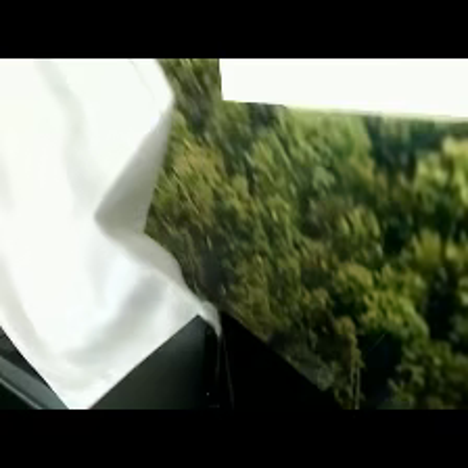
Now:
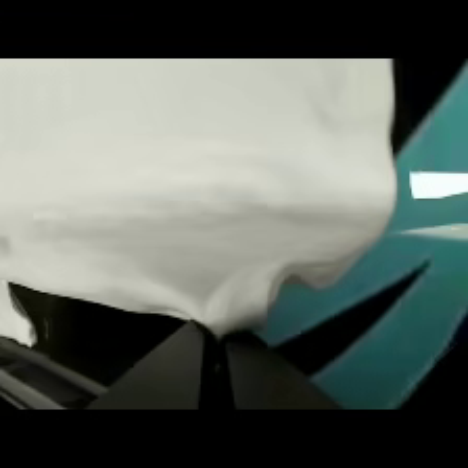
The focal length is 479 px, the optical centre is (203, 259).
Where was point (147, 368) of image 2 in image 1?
on the gripper
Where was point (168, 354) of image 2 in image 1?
on the gripper
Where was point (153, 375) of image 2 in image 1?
on the gripper
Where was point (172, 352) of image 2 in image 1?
on the gripper
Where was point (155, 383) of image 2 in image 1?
on the gripper
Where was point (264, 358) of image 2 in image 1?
on the gripper
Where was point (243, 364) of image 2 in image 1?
on the gripper
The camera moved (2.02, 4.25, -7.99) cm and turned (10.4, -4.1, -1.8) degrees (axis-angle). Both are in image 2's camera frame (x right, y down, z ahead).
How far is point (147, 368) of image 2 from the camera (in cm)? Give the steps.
Match in image 1: it moves with the camera, so can't triangulate
Depth by eye ≈ 14.7 cm
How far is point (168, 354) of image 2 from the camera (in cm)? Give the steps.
Match in image 1: it moves with the camera, so can't triangulate
Depth by eye ≈ 15.6 cm
